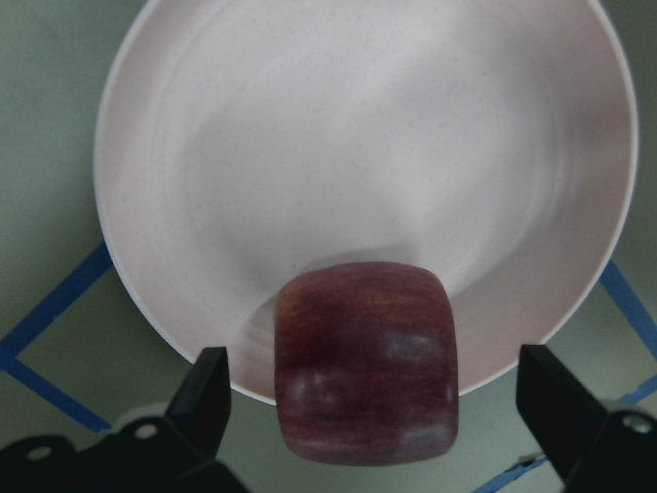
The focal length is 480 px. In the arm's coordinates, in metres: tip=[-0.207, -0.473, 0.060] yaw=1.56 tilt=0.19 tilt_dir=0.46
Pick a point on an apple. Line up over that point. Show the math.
Apple: at (364, 375)
Where the gripper would land: (371, 361)
Offset right in the picture ≈ -0.003 m
Offset up in the picture ≈ 0.001 m
Picture right, in the arm's axes = (cos(yaw), sin(yaw)) = (cos(1.56), sin(1.56)) = (0.011, 1.000)
Picture up, in the arm's axes = (-sin(yaw), cos(yaw)) = (-1.000, 0.011)
Move = offset right × picture right + offset up × picture up = -0.003 × (0.011, 1.000) + 0.001 × (-1.000, 0.011) = (-0.001, -0.003) m
New position = tip + move = (-0.207, -0.473) + (-0.001, -0.003) = (-0.208, -0.476) m
Length of the move = √((-0.001)² + (-0.003)²) = 0.003 m
Lined up before moving (within 0.02 m)? 0.003 < 0.02, so yes
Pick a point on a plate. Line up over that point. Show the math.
Plate: at (359, 154)
Where the gripper would land: (371, 361)
Offset right in the picture ≈ 0.003 m
Offset up in the picture ≈ 0.057 m
Picture right, in the arm's axes = (cos(yaw), sin(yaw)) = (cos(1.56), sin(1.56)) = (0.011, 1.000)
Picture up, in the arm's axes = (-sin(yaw), cos(yaw)) = (-1.000, 0.011)
Move = offset right × picture right + offset up × picture up = 0.003 × (0.011, 1.000) + 0.057 × (-1.000, 0.011) = (-0.057, 0.004) m
New position = tip + move = (-0.207, -0.473) + (-0.057, 0.004) = (-0.264, -0.469) m
Length of the move = √((-0.057)² + 0.004²) = 0.057 m
Lined up before moving (within 0.02 m)? 0.057 ≥ 0.02, so no
